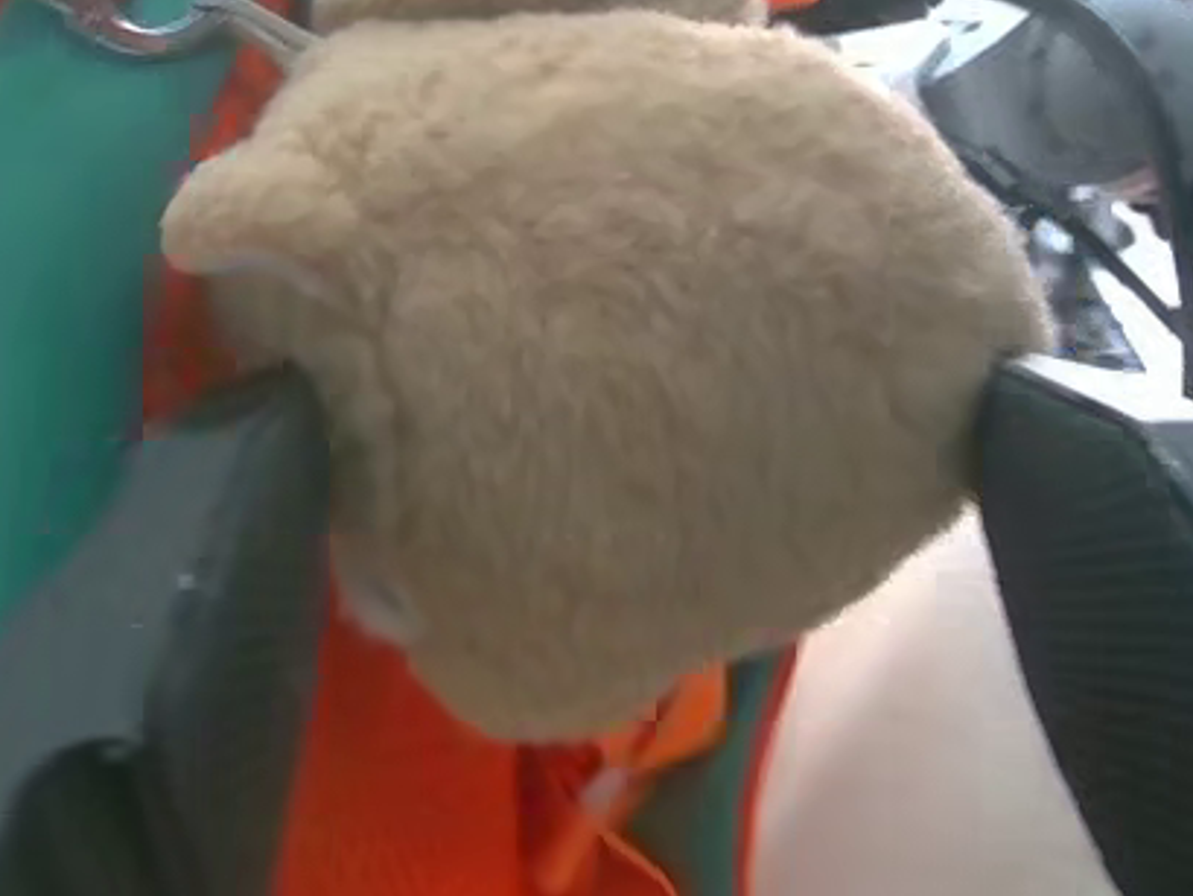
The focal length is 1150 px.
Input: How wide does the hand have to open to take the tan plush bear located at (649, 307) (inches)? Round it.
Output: 3 in.
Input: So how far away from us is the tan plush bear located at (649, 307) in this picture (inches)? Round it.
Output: 3 in.
